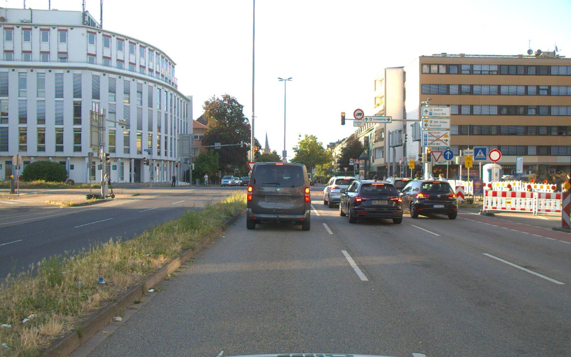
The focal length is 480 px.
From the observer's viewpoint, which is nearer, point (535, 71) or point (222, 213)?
point (222, 213)

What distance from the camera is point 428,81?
69.9m

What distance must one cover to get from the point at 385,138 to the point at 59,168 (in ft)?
159

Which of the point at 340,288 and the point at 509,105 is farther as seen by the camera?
the point at 509,105

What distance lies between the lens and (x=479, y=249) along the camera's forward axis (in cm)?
1066

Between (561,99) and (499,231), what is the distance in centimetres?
6716

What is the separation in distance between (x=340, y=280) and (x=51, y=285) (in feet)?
12.8

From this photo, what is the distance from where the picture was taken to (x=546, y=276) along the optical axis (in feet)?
25.5

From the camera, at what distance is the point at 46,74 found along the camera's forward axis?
2623 inches

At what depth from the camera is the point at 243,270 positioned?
25.6 feet

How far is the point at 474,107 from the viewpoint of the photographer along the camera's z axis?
2771 inches

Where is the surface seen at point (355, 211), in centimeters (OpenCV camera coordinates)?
(214, 111, 1578)

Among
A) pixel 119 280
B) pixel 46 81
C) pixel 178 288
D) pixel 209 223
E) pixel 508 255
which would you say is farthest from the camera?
pixel 46 81

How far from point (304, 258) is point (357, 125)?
2456 centimetres

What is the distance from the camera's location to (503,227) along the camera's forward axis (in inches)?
625

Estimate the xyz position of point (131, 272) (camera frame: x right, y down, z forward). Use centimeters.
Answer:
(-219, 127, 661)

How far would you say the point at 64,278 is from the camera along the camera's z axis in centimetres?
569

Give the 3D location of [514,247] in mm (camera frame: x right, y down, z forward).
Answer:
(5139, 1566, 10980)

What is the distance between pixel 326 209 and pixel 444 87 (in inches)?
2101

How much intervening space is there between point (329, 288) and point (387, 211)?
9184 millimetres

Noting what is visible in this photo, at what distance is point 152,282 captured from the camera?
21.2 ft

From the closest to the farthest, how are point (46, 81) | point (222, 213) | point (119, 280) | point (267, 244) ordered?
point (119, 280)
point (267, 244)
point (222, 213)
point (46, 81)

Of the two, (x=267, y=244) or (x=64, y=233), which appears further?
(x=64, y=233)
